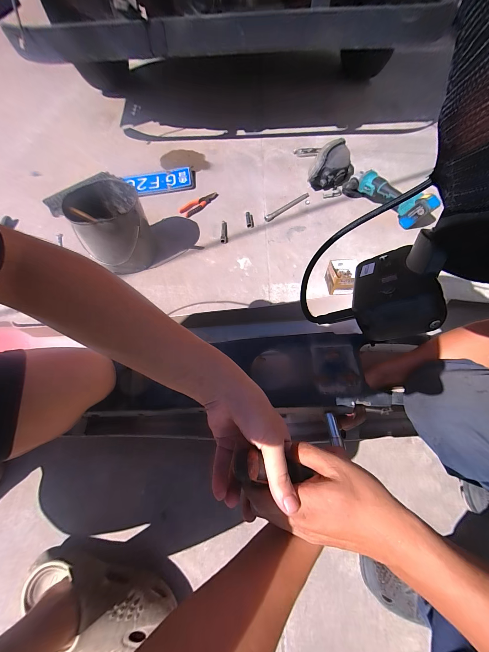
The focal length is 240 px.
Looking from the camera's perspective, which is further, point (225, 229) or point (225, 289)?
point (225, 229)

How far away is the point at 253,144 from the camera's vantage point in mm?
1288

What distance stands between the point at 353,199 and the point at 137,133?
1280mm

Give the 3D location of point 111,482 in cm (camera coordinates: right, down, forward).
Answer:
(-31.2, 36.8, 56.1)

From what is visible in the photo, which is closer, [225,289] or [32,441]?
[32,441]

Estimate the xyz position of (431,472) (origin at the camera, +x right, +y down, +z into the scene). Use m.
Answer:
(0.427, 0.335, 0.547)

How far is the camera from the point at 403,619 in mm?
429

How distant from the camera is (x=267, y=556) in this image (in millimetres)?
225

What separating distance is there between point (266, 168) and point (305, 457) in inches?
50.06

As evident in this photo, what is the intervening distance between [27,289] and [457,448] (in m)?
0.524

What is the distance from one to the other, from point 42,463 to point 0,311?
0.565 metres

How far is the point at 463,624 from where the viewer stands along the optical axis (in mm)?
175

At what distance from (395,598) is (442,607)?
15.09 inches

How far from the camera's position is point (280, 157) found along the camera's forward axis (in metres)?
1.211

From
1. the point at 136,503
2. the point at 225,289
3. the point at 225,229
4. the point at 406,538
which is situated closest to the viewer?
the point at 406,538

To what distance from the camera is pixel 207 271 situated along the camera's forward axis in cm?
89.0

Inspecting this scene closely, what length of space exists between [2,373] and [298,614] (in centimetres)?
66.7

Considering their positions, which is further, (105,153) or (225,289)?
(105,153)

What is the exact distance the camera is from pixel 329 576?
0.451 meters

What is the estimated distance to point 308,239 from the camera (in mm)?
917

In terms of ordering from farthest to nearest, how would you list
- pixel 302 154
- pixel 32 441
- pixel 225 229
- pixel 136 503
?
pixel 302 154
pixel 225 229
pixel 136 503
pixel 32 441

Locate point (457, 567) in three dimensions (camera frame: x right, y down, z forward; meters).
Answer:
(0.161, 0.183, 0.181)

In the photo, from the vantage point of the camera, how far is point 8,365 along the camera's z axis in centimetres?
40.3
